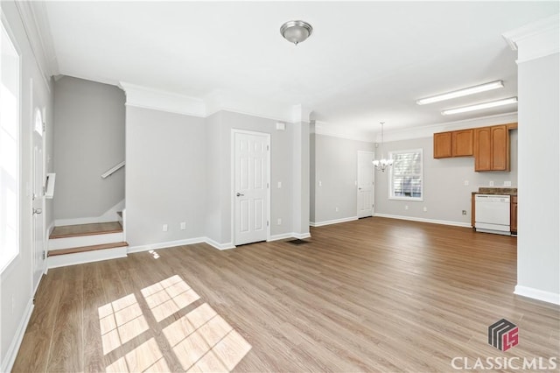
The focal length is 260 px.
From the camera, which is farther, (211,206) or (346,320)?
(211,206)

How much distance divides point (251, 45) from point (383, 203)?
718cm

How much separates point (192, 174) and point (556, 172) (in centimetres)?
513

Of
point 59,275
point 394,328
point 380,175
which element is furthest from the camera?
point 380,175

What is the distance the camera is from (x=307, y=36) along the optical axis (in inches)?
112

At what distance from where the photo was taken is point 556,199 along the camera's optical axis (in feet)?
8.62

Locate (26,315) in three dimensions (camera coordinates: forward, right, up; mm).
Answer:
(2285, -2195, -1118)

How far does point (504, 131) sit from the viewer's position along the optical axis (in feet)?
20.1

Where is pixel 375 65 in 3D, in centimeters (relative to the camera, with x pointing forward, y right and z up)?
(364, 132, 167)

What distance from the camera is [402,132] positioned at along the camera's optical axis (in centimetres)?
821

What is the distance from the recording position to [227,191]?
4.84 meters

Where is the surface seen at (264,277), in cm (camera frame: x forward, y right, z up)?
(341, -20, -118)

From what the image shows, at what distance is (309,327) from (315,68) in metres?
3.26

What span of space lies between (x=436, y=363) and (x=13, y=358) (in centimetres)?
289

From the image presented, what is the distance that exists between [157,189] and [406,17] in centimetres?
441

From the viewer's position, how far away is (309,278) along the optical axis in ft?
11.1

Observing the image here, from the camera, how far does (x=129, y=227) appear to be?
4469mm

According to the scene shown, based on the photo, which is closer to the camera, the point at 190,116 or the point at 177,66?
the point at 177,66

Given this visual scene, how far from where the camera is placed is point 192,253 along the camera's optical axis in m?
4.49

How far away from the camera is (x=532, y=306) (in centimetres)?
262

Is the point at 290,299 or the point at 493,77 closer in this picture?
the point at 290,299

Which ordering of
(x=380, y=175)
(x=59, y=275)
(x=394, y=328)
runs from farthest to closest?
(x=380, y=175) → (x=59, y=275) → (x=394, y=328)

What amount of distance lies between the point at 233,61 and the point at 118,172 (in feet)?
11.0
